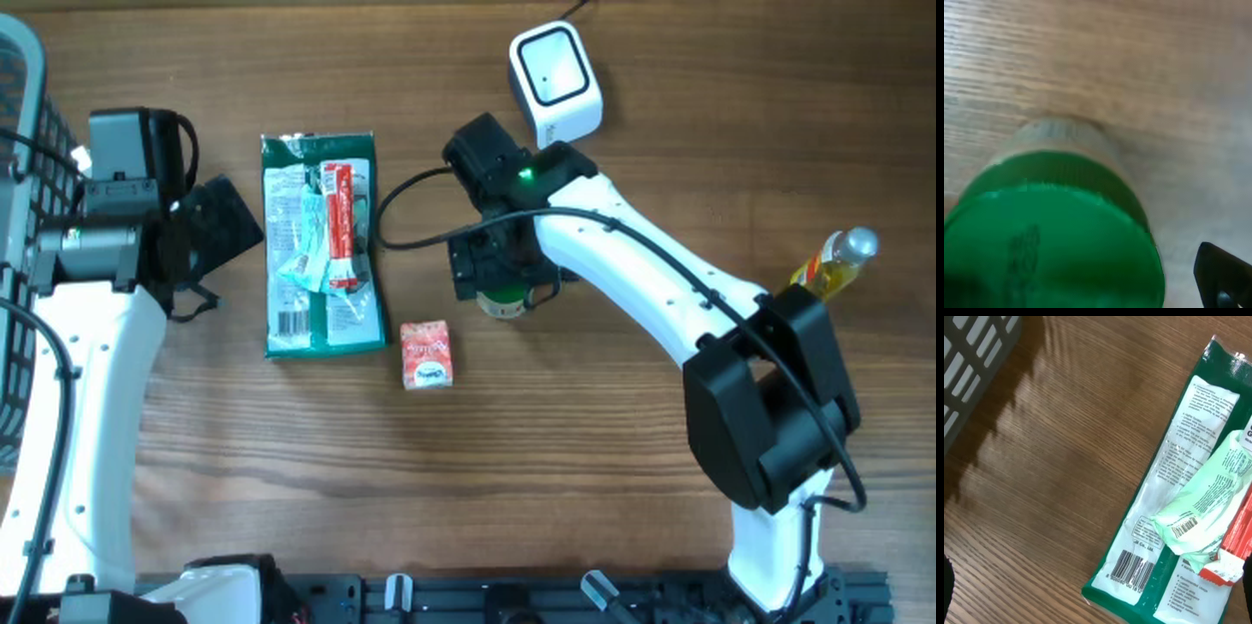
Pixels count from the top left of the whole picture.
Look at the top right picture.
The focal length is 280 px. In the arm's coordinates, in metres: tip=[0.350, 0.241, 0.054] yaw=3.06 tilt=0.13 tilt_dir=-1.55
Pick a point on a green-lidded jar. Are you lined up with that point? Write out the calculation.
Green-lidded jar: pixel (1042, 231)
Going straight down, the gripper lands at: (1064, 255)
Offset right in the image ~ -0.005 m
Offset up in the image ~ 0.023 m
Image right, in the arm's axes = (cos(yaw), sin(yaw)) = (cos(3.06), sin(3.06)) = (-0.997, 0.082)
Image up, in the arm's axes = (-sin(yaw), cos(yaw)) = (-0.082, -0.997)
Move = offset right * image right + offset up * image up = -0.005 * (-0.997, 0.082) + 0.023 * (-0.082, -0.997) = (0.003, -0.023) m
Target = tip + move = (0.350, 0.241) + (0.003, -0.023) = (0.353, 0.218) m
Length of the move = sqrt(0.003**2 + (-0.023)**2) = 0.023 m
Lined up (within 0.02 m)? 0.023 >= 0.02, so no
